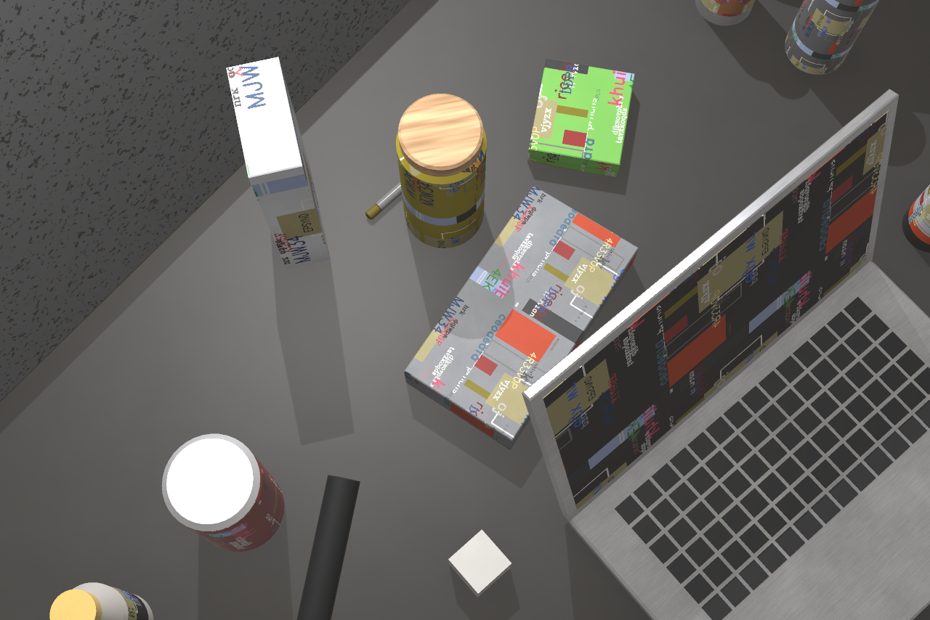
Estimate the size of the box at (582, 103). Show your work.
Physical size ~ 9.0 cm
Opposite edges: (572, 169), (589, 66)
Size in the image = sqrt((589 - 572)**2 + (169 - 66)**2) = 104 px
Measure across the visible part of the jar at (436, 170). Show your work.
Physical size ~ 6.2 cm
Opposite edges: (399, 170), (484, 170)
Size in the image = 484 - 399 = 85 px
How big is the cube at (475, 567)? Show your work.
Physical size ~ 3.4 cm
Opposite edges: (462, 579), (497, 547)
Size in the image = sqrt((497 - 462)**2 + (579 - 547)**2) = 47 px
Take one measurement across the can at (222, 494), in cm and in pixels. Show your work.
Physical size ~ 6.3 cm
Opposite edges: (189, 528), (258, 460)
Size in the image = sqrt((258 - 189)**2 + (528 - 460)**2) = 97 px
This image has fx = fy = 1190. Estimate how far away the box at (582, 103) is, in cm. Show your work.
Distance = focal length * physical size / size in the image = 1190 * 9.0 / 104 = 103.0 cm
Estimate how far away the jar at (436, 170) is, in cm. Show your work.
Distance = focal length * physical size / size in the image = 1190 * 6.2 / 85 = 86.8 cm
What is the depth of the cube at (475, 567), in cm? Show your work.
Distance = focal length * physical size / size in the image = 1190 * 3.4 / 47 = 86.1 cm
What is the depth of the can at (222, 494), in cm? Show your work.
Distance = focal length * physical size / size in the image = 1190 * 6.3 / 97 = 77.3 cm
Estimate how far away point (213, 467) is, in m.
0.801
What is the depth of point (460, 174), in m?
0.854
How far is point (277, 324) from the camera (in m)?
0.960
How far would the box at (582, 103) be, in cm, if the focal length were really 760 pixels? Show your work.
Distance = focal length * physical size / size in the image = 760 * 9.0 / 104 = 65.8 cm
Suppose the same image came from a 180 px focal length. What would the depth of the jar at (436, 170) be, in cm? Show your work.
Distance = focal length * physical size / size in the image = 180 * 6.2 / 85 = 13.1 cm
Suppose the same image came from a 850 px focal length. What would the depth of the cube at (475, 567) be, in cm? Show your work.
Distance = focal length * physical size / size in the image = 850 * 3.4 / 47 = 61.5 cm
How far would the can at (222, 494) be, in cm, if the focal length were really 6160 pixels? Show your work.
Distance = focal length * physical size / size in the image = 6160 * 6.3 / 97 = 400.1 cm
